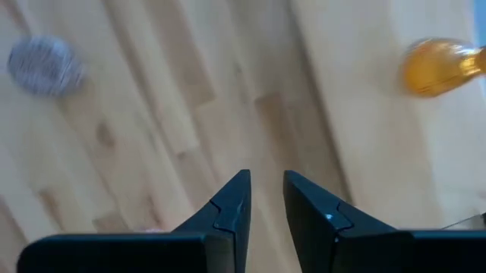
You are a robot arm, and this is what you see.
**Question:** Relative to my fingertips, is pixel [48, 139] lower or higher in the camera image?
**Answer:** higher

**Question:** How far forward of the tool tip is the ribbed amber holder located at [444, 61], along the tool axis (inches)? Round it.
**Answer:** ~7 in

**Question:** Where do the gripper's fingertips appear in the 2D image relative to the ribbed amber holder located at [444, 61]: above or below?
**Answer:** below

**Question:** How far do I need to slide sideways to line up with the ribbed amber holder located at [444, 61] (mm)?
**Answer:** right 197 mm

